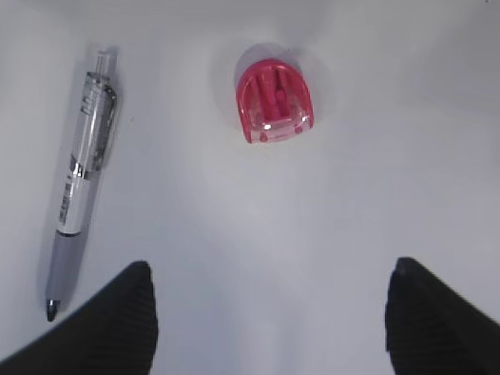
To pan the camera from the pen at (99, 98) toward the pink pencil sharpener at (273, 93), which way should it not turn, left or right? left
Which way, right or left, should you tell someone standing behind the camera and facing the same way to turn so the pen at (99, 98) is straight ahead? left
